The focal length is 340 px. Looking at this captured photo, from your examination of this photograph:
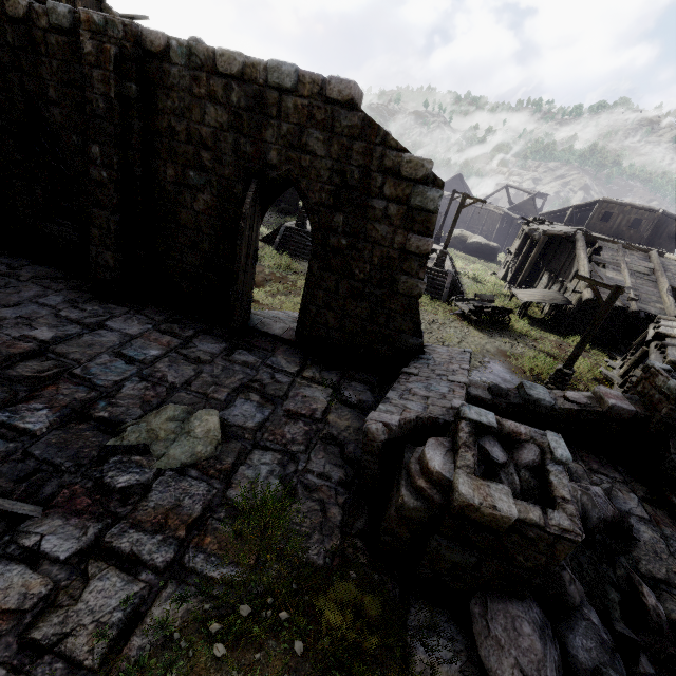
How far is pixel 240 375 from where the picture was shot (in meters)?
7.51

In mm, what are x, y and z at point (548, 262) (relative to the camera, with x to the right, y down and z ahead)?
(16813, -6026, 26969)

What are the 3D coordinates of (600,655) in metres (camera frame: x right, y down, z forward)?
(3.07, 3.71, 3.95)

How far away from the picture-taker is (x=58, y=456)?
192 inches

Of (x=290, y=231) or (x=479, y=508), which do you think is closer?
(x=479, y=508)

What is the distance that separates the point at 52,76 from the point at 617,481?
51.4 ft

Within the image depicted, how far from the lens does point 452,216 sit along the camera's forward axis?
51375 mm

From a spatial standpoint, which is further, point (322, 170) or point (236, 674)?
point (322, 170)

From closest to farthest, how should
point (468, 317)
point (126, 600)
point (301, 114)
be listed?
1. point (126, 600)
2. point (301, 114)
3. point (468, 317)

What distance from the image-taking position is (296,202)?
3909 centimetres

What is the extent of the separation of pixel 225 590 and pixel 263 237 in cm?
2294

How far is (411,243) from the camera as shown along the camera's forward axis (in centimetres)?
743

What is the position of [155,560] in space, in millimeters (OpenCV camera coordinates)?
(-2186, 2667, 4055)

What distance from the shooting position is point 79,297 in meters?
8.69

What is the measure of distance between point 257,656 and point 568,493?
3.75m

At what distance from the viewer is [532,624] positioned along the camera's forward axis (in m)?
3.94

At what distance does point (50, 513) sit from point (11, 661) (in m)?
1.49

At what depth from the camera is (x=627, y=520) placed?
593cm

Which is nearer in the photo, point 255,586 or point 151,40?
point 255,586

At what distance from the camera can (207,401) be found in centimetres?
655

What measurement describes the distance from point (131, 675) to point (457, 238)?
43739 millimetres

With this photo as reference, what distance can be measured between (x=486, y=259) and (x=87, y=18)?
1577 inches

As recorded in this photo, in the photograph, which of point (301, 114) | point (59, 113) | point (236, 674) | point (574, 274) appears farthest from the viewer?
point (574, 274)
